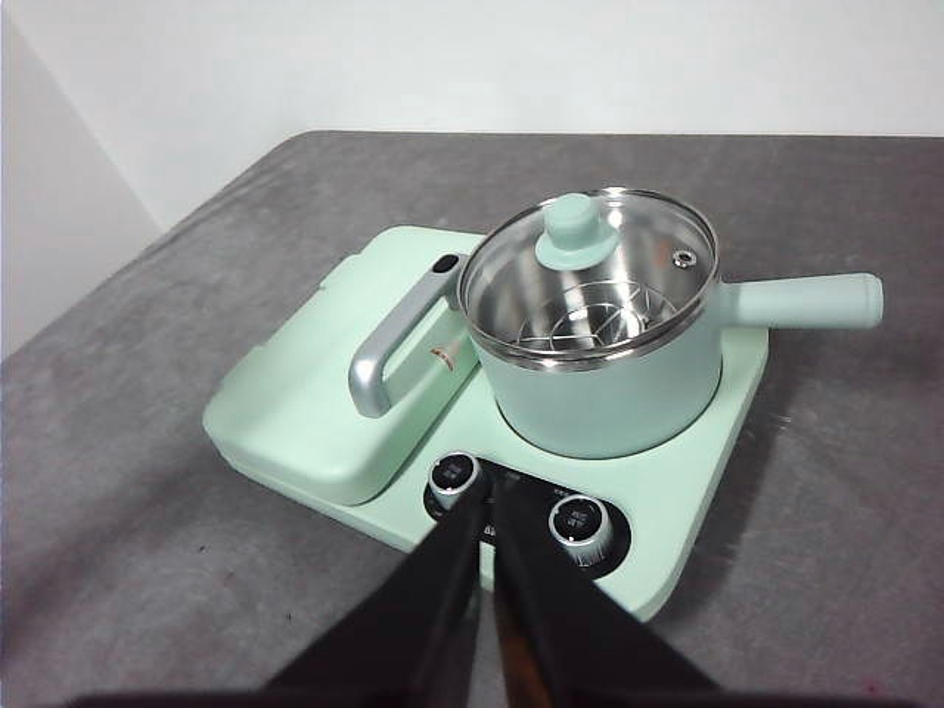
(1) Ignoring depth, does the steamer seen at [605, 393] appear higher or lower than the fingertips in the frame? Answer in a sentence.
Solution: In the frame, the steamer seen at [605, 393] appears higher than the fingertips.
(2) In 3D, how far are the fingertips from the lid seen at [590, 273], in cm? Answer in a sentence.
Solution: The lid seen at [590, 273] lies roughly 27.9 cm from the fingertips.
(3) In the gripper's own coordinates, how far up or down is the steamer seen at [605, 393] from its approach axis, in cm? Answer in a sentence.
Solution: For the arm to point straight at the steamer seen at [605, 393], its up/down shift in the end effector's frame is 8.2 cm down.
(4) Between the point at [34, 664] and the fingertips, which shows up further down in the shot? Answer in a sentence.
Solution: The point at [34, 664] is further down in the shot.
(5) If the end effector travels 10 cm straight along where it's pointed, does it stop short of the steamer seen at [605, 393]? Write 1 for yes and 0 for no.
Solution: 1
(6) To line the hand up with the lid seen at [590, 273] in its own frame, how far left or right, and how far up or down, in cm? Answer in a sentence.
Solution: To line the gripper up with the lid seen at [590, 273] in its own frame, it should move 6.2 cm right and 2.5 cm down.
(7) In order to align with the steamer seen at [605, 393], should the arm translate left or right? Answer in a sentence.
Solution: The steamer seen at [605, 393] is positioned to the gripper's right.
